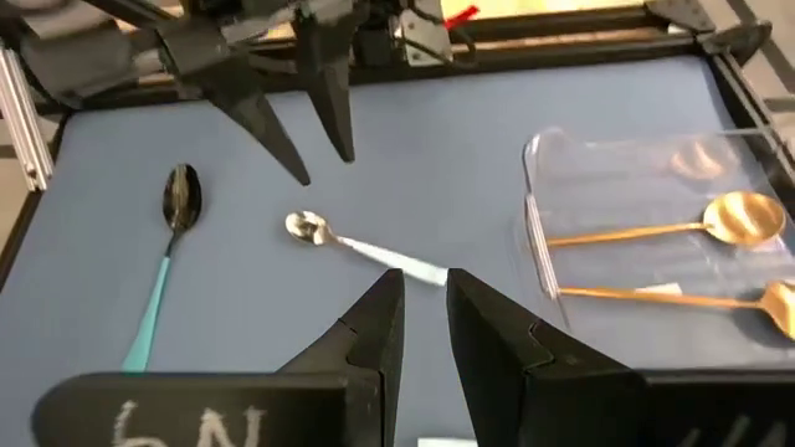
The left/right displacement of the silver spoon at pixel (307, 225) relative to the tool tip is 92 mm to the left.
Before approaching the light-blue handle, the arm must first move 224 mm to the left and 170 mm down.
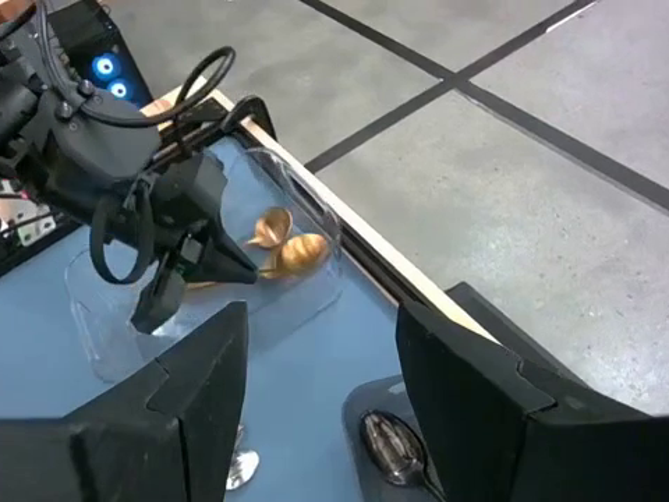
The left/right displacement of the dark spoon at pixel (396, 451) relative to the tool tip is 76 mm to the right.
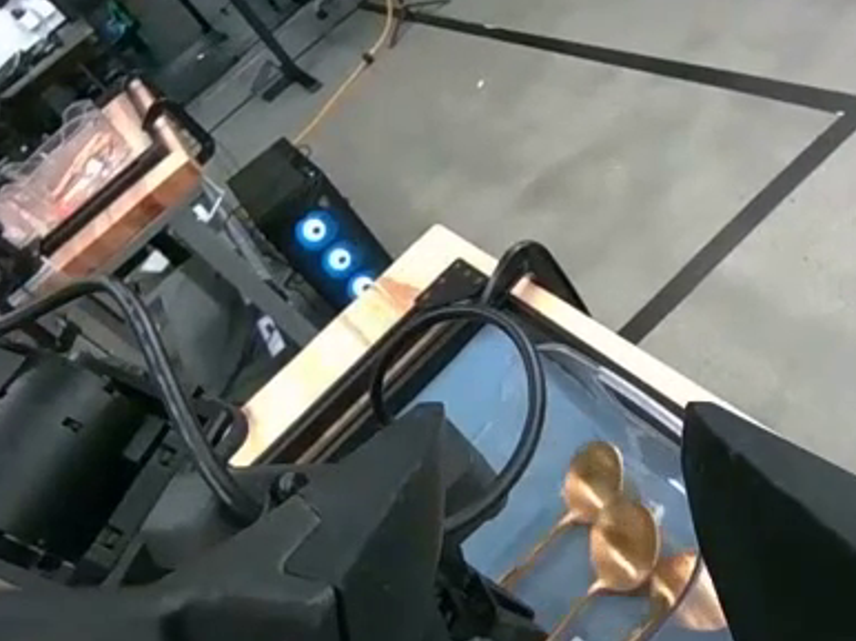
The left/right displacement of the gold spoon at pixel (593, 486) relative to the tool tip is 39 mm to the right.
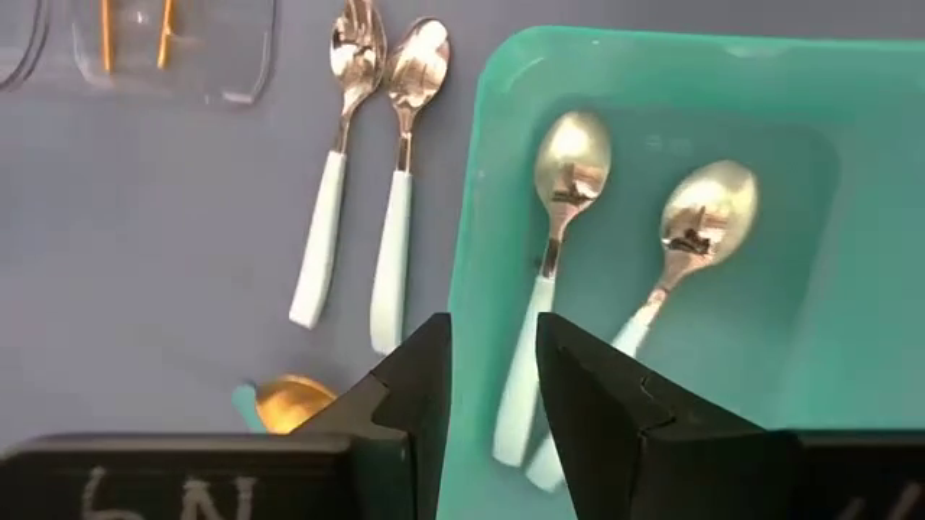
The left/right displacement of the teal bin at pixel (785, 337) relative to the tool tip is 111 mm to the right.
